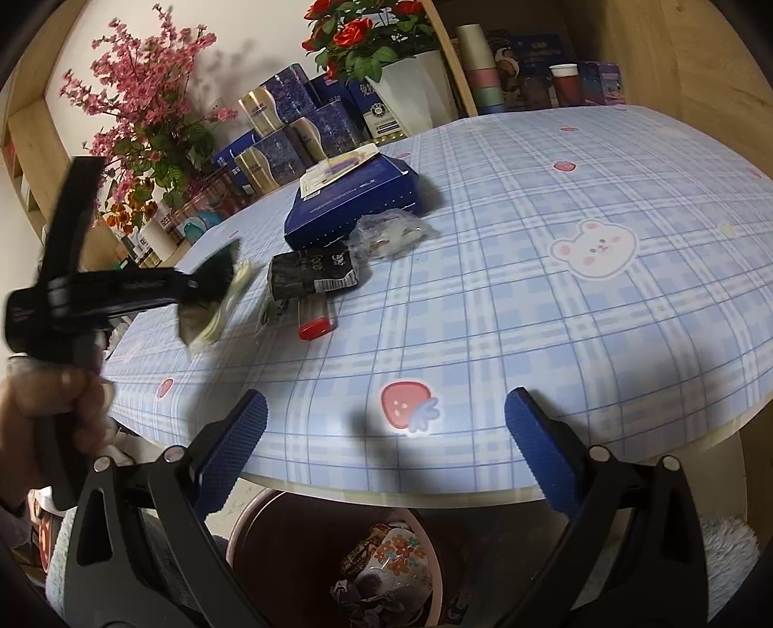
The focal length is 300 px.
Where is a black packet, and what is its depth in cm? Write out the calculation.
Location: (299, 273)
Opposite edges: (267, 280), (353, 262)
Span in pixels = √((353 − 267)² + (280 − 262)²) = 88 px
True span ≈ 6.4 cm
Depth = focal length × true span ÷ span in pixels = 300 × 6.4 ÷ 88 = 21.8 cm
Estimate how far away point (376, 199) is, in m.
0.23
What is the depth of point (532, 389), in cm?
11.5
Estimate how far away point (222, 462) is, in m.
0.07
